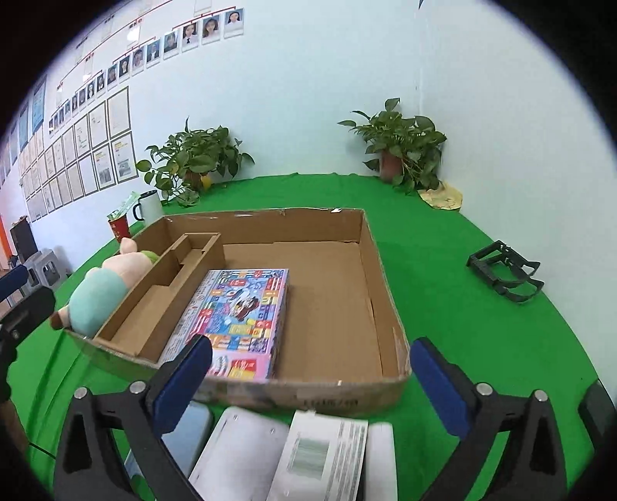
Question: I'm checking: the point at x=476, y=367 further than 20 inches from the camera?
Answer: no

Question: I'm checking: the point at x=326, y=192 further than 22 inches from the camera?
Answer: yes

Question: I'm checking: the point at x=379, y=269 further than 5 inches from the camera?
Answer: yes

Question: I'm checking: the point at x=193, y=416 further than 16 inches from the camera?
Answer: no

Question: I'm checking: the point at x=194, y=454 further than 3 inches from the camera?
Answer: yes

